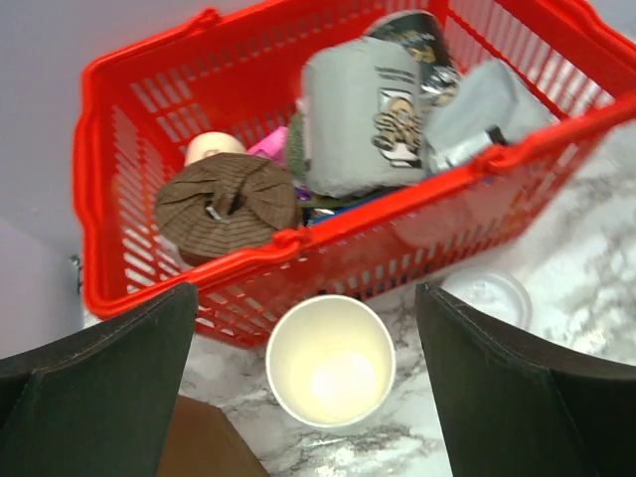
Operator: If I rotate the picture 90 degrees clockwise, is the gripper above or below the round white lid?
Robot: Above.
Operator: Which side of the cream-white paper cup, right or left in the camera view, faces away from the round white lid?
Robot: Left.
